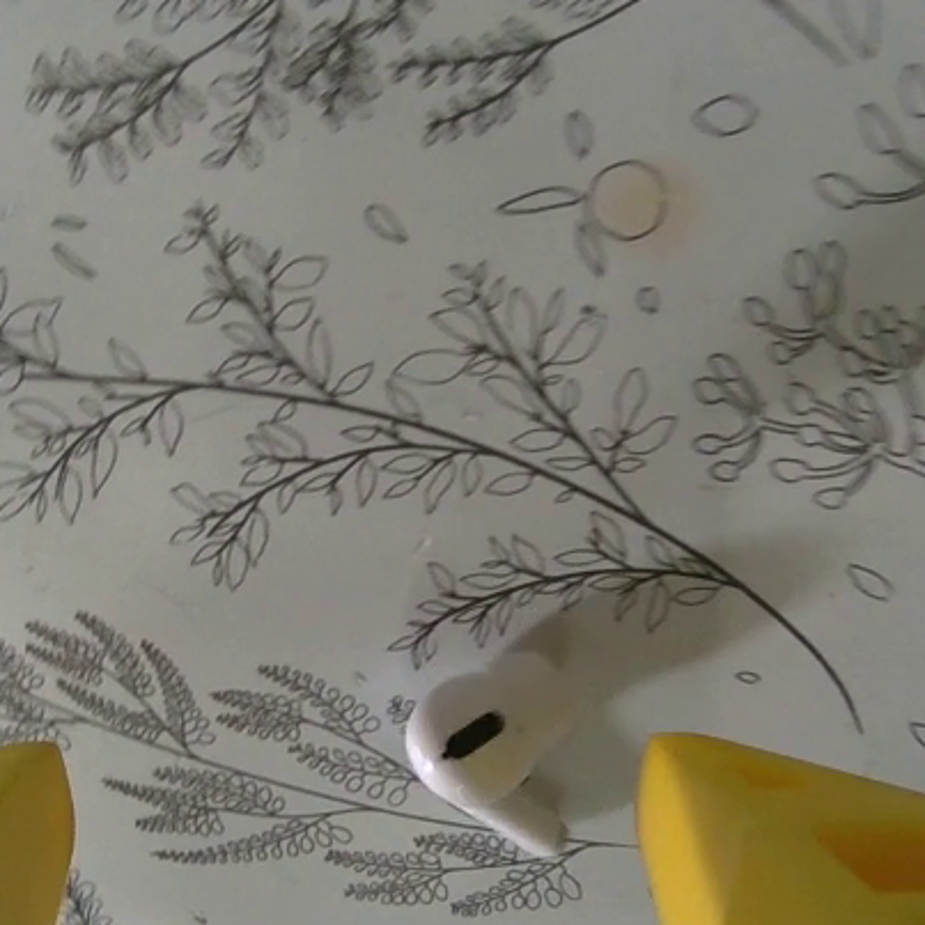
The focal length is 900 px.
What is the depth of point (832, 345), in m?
0.107
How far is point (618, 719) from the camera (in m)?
0.122
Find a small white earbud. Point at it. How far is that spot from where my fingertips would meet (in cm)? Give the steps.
Where the fingertips would meet: pixel (355, 783), depth ≈ 9.3 cm
Small white earbud: pixel (478, 735), depth ≈ 11.9 cm
Forward = object depth - fingertip depth = 11.9 - 9.3 = 2.6 cm
Right of the fingertips ≈ 1.7 cm
Down from the fingertips ≈ 0.3 cm
Straight-line distance = √(forward² + right² + down²) = √(2.6² + 1.7² + 0.3²) = 3.1 cm
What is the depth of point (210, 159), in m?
0.104
